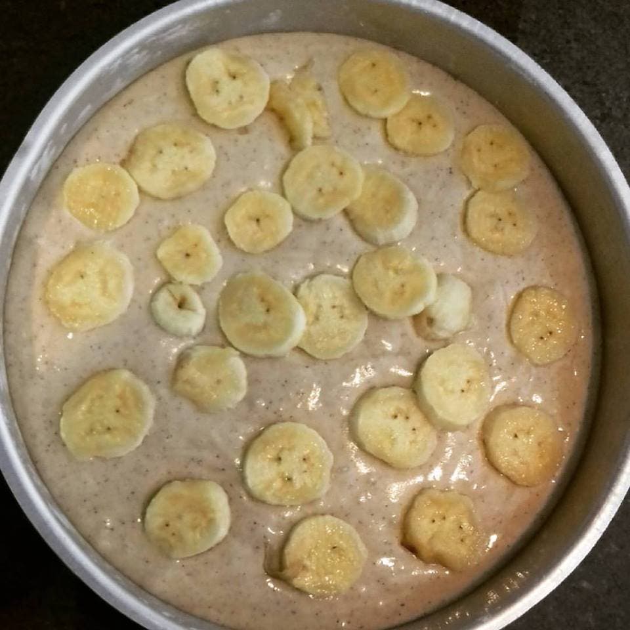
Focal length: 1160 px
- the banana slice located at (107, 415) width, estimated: 1.4 inches
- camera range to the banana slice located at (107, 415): 16.4 inches
